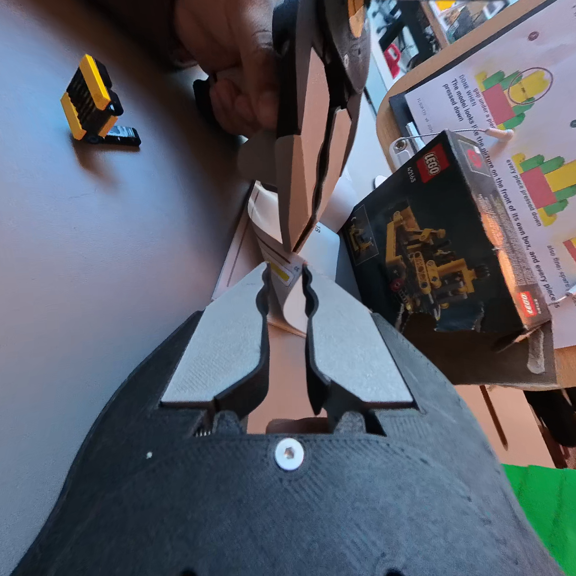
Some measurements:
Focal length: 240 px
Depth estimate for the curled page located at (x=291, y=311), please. The camera is 19.3 cm from the curled page located at (x=291, y=311).
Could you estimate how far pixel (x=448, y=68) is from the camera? Estimated at 23.9 cm.
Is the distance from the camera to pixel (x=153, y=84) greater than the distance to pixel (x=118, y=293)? yes
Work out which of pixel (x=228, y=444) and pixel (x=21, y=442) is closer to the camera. Pretty sure it's pixel (x=228, y=444).
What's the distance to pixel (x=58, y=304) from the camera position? I'd say 11.7 cm.
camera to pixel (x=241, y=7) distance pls It's roughly 13.4 cm from the lens.
